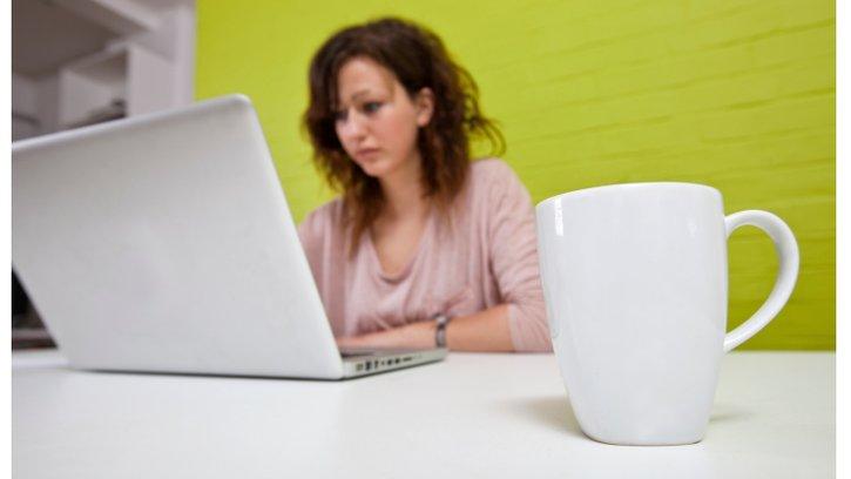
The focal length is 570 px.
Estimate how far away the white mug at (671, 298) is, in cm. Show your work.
Edge pixels: (539, 268), (799, 268)
True size ≈ 12.7 cm
Size in the image = 799 − 539 = 260 px
Distance = focal length × true size / size in the image = 570 × 12.7 / 260 = 27.8 cm
